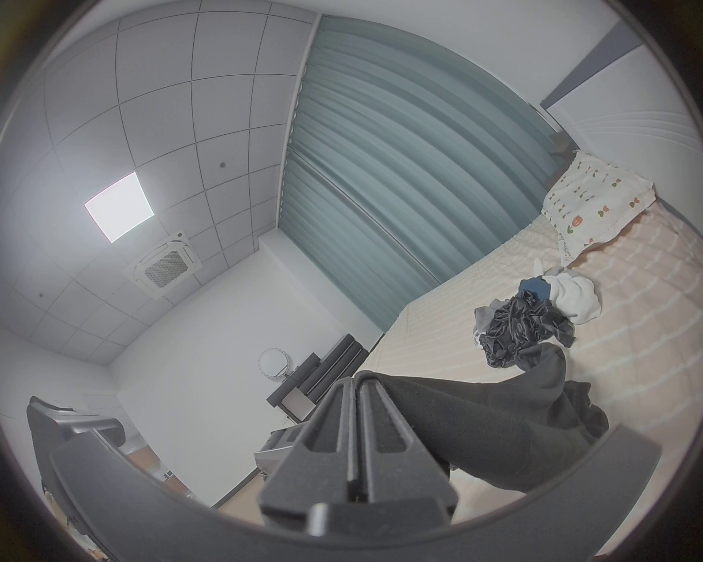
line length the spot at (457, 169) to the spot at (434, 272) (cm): 106
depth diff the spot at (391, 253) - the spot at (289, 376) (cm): -36
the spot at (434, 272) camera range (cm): 196
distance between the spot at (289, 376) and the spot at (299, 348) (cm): 60
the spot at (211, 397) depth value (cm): 229
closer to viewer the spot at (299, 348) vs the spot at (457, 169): spot at (457, 169)
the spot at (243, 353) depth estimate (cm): 276
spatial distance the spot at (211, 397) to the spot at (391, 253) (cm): 345
